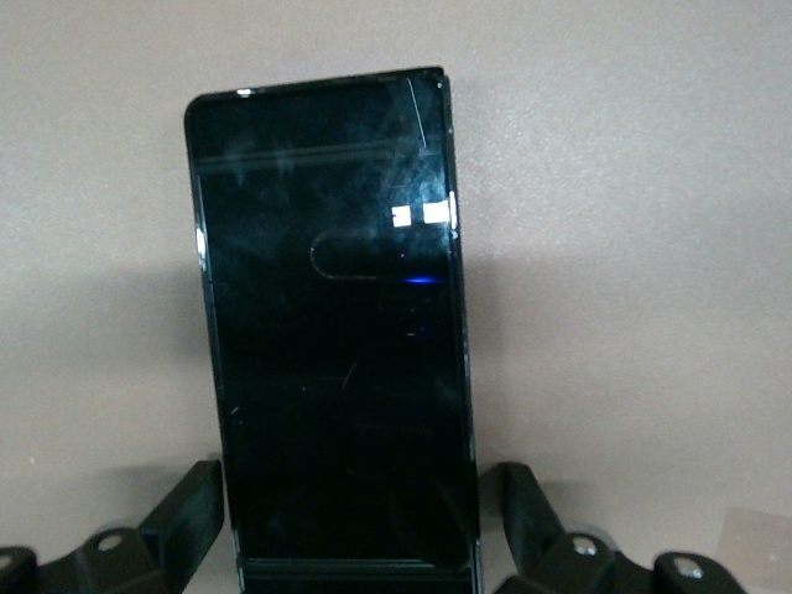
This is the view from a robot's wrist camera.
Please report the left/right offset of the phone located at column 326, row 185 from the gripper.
left: 0.3 inches
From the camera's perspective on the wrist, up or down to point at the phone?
up
